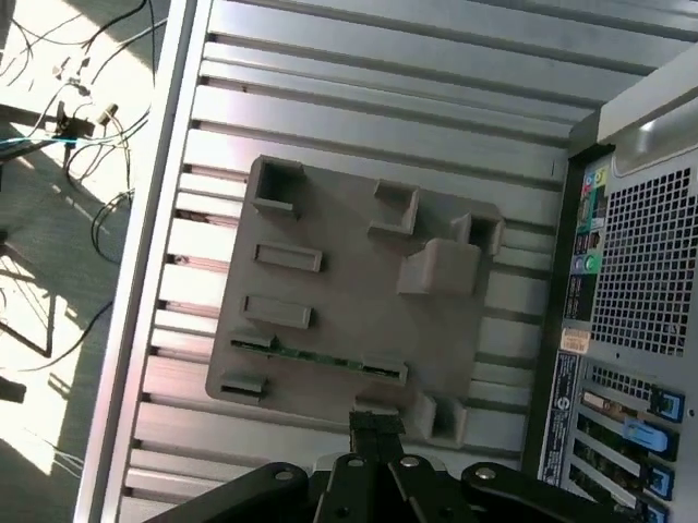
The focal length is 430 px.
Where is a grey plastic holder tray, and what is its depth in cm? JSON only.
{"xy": [360, 275], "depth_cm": 36.4}
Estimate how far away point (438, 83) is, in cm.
37.9
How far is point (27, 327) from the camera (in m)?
1.173
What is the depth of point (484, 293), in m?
0.369
